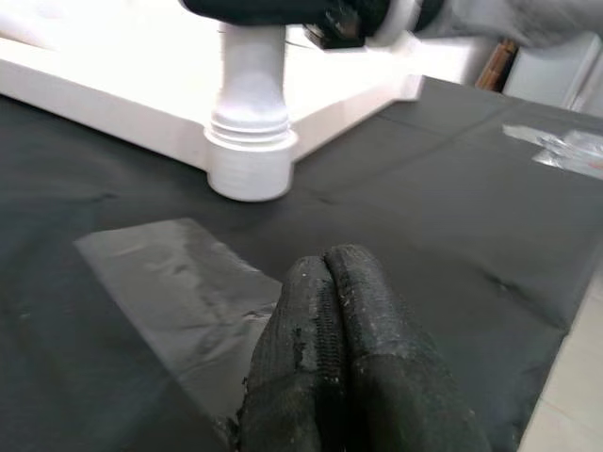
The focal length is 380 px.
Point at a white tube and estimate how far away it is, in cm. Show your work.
Position in the image: (252, 138)
Edges: (248, 201), (254, 27)
Apparent size = √((254 − 248)² + (201 − 27)²) = 174 px
Real size ≈ 9.8 cm
Depth = focal length × real size ÷ apparent size = 380 × 9.8 ÷ 174 = 21.4 cm
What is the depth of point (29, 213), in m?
0.197
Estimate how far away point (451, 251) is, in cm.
21.1
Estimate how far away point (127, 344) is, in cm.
13.9
